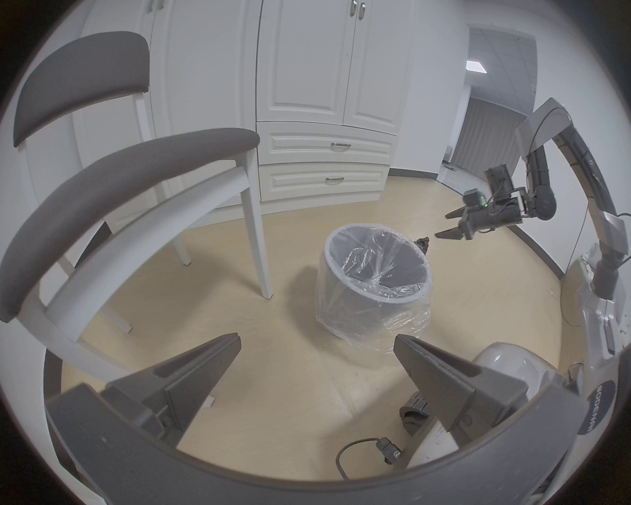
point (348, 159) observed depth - 817 millimetres.
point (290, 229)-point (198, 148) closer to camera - Point (198, 148).
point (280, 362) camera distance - 372 millimetres.
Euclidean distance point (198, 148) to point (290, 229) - 650 millimetres.
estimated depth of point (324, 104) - 595 millimetres.
